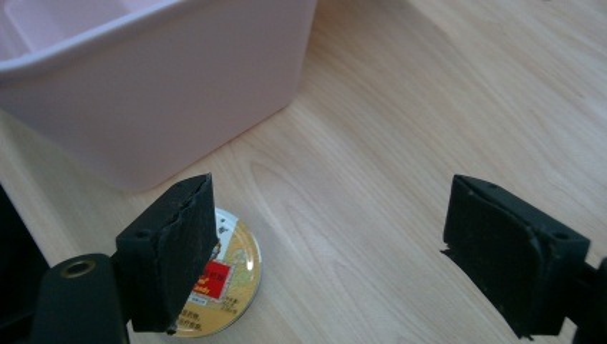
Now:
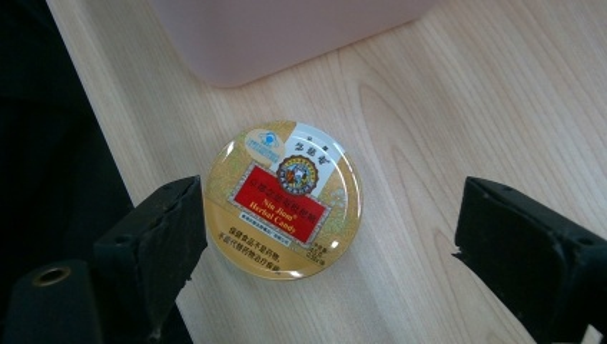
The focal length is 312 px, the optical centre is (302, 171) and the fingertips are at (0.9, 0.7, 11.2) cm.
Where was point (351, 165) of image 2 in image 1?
[246, 228]
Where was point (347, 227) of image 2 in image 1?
[250, 277]
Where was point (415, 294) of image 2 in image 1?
[330, 321]
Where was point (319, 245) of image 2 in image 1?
[230, 298]
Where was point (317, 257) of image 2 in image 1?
[230, 308]
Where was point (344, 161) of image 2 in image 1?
[240, 226]
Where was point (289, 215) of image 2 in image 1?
[202, 279]
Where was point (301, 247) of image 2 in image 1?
[215, 303]
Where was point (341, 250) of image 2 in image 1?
[248, 297]
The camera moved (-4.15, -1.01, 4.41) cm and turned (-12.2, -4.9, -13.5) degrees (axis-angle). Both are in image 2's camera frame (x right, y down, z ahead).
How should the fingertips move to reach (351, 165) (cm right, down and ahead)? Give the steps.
In image 1: (246, 228)
Lens distortion: small
Without the rotation = (246, 228) rotated by (12.2, 4.9, 13.5) degrees = (270, 150)
Shift in x = 270 - 351 = -81 px
Pixels from centre = 270 - 302 = -32 px
Depth = (focal length * move right - pixels from centre * move ahead) / shift = (312 * (-4.15) - (-32) * 4.41) / (-81) = (-1294.8 - (-141.12)) / (-81) = -1153.68 / (-81) = 14.2 cm
Right of the camera = (x - centre x) * depth / focal length = (351 - 302) * 14.2 / 312 = 2.2 cm
Down from the camera = (y - centre y) * depth / focal length = (165 - 171) * 14.2 / 312 = -0.3 cm
Offset = (right, down, depth) - fingertips = (2.2, -0.3, 14.2) - (0.9, 0.7, 11.2) = (1.3, -1.0, 3.0) cm
Between the fingers? no
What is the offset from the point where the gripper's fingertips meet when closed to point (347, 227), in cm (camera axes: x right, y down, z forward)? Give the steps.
In image 1: (250, 277)
Lens distortion: small
Without the rotation = (250, 277) rotated by (12.2, 4.9, 13.5) degrees = (264, 196)
Shift in x = 264 - 347 = -83 px
Pixels from centre = 264 - 302 = -38 px
Depth = (focal length * move right - pixels from centre * move ahead) / shift = (312 * (-4.15) - (-38) * 4.41) / (-83) = (-1294.8 - (-167.58)) / (-83) = -1127.22 / (-83) = 13.6 cm
Right of the camera = (x - centre x) * depth / focal length = (347 - 302) * 13.6 / 312 = 2.0 cm
Down from the camera = (y - centre y) * depth / focal length = (227 - 171) * 13.6 / 312 = 2.4 cm
Offset = (right, down, depth) - fingertips = (2.0, 2.4, 13.6) - (0.9, 0.7, 11.2) = (1.1, 1.7, 2.4) cm
Between the fingers? no
